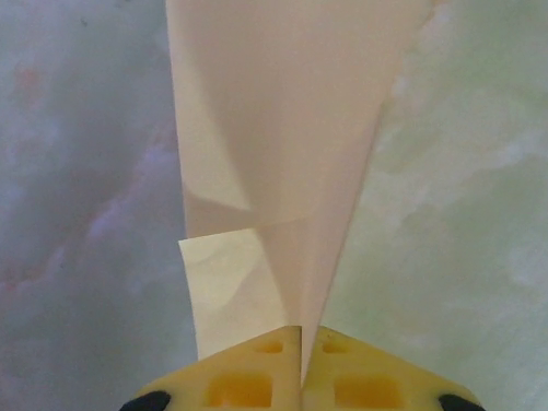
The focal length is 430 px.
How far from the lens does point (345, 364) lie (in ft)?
0.24

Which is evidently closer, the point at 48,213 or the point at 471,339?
the point at 471,339

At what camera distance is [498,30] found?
0.335 feet

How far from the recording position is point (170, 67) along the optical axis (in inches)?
5.09

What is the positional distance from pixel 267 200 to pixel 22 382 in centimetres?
9.5

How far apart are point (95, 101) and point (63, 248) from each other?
47 millimetres

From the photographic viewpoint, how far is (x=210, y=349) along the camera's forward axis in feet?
0.38

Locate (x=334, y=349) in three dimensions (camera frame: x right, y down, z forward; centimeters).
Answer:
(1.1, 2.7, 8.1)

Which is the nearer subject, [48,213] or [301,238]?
[301,238]

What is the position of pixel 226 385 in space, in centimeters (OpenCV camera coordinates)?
(-0.8, 3.0, 7.4)

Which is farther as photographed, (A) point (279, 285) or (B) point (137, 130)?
(B) point (137, 130)

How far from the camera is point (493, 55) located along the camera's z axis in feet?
0.33

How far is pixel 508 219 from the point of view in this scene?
0.322 ft

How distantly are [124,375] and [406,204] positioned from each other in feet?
0.30

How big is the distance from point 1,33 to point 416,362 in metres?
0.17

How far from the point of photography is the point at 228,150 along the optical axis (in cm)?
11.8

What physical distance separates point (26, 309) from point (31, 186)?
0.126ft

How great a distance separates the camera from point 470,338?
9.9cm

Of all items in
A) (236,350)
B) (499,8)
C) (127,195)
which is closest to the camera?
(236,350)

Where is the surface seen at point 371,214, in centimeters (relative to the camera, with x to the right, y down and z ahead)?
(2.5, 0.2, 10.8)

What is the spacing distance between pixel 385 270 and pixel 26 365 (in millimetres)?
111

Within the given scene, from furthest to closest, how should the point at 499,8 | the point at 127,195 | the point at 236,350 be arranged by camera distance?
the point at 127,195 → the point at 499,8 → the point at 236,350

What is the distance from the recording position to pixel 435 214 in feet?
0.34
